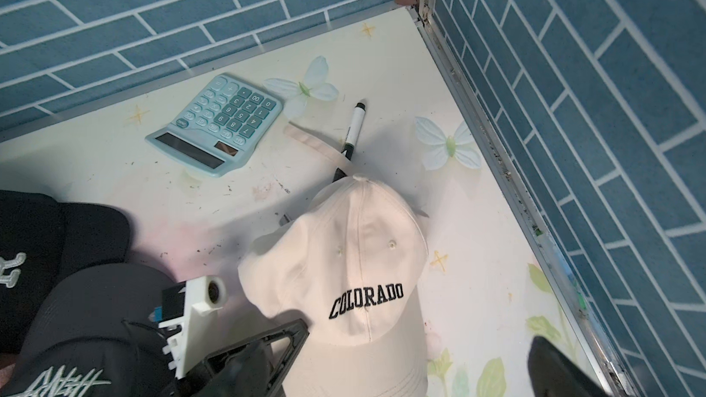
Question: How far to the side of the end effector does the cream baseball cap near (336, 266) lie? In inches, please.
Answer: left: 2.2 inches

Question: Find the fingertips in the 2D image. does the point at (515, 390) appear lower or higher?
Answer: lower

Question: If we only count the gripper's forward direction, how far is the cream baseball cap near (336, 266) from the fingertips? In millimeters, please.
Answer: roughly 161 millimeters

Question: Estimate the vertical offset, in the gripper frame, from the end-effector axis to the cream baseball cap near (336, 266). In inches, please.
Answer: down: 4.2 inches

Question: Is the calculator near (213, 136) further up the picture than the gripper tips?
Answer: yep

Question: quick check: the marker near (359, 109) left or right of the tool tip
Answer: left

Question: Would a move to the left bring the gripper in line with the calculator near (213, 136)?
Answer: yep

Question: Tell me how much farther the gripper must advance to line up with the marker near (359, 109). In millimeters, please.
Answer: roughly 385 millimeters

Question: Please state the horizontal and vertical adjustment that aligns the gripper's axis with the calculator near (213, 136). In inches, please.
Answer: left: 10.1 inches, down: 1.5 inches

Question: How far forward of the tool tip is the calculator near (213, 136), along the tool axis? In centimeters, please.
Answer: roughly 33.4 centimeters

